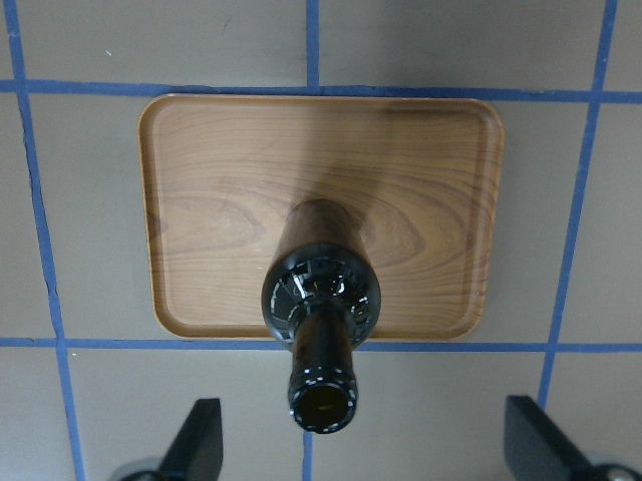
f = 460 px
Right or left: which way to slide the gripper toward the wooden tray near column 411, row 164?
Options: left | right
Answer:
right
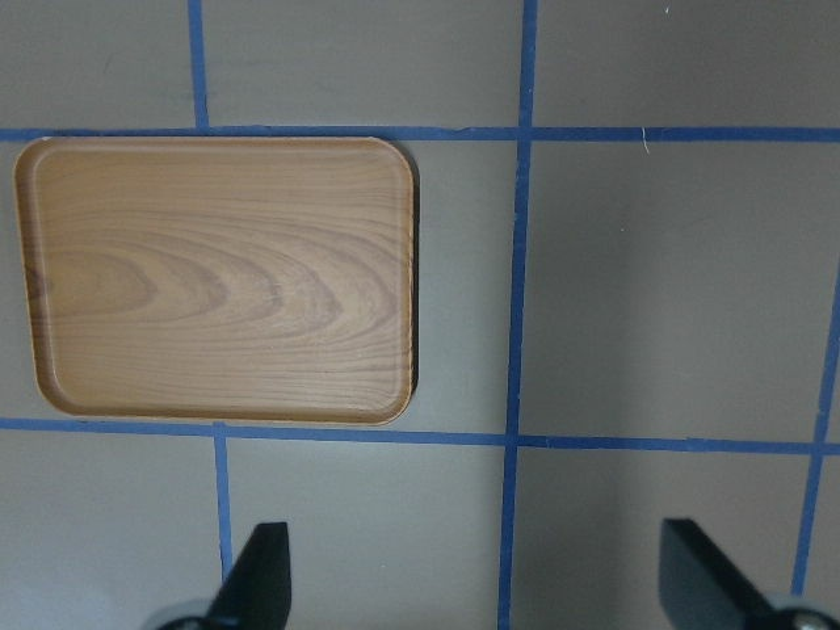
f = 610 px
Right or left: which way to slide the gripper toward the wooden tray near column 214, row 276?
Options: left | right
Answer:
left
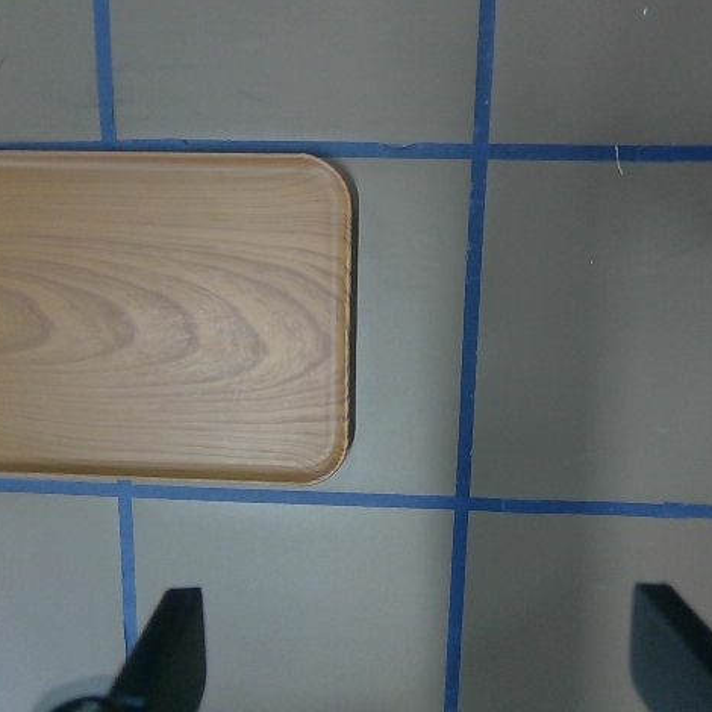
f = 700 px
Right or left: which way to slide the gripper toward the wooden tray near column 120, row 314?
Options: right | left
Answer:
left
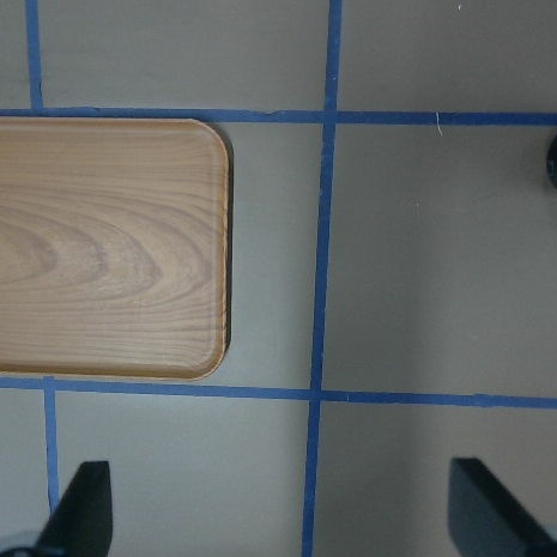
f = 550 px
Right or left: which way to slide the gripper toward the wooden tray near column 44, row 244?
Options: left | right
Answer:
left
